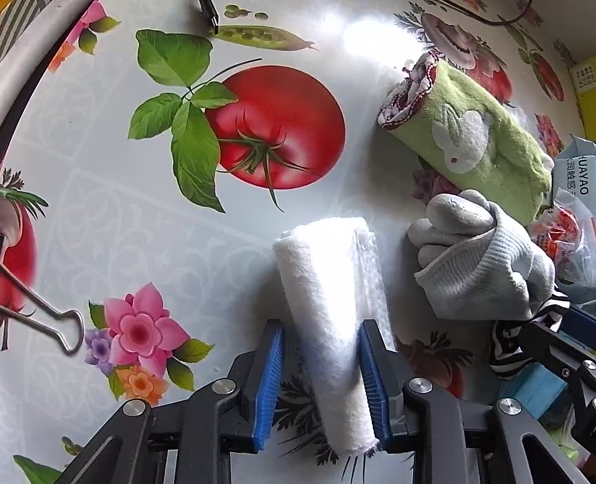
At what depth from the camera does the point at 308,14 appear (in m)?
0.145

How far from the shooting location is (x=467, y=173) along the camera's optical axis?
0.455ft

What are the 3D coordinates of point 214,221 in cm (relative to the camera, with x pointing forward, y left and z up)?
(12.7, 3.6, 0.9)

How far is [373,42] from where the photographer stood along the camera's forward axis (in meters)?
0.155

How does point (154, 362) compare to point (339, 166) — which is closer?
point (154, 362)

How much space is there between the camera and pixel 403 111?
0.124 m

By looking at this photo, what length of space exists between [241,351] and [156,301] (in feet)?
0.141

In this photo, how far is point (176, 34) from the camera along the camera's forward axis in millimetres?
125

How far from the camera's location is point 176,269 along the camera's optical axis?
0.398ft

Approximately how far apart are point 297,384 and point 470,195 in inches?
4.74

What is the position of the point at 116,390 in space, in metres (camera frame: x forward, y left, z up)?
(0.109, 0.086, -0.067)

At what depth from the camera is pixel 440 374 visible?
5.85 inches

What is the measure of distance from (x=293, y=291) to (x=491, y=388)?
0.167 metres

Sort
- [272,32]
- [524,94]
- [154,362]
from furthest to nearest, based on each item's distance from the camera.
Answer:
[524,94] > [272,32] > [154,362]

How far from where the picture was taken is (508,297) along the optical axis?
0.359ft

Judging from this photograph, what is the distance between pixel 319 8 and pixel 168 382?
22.4 centimetres

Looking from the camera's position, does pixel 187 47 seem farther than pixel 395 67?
No
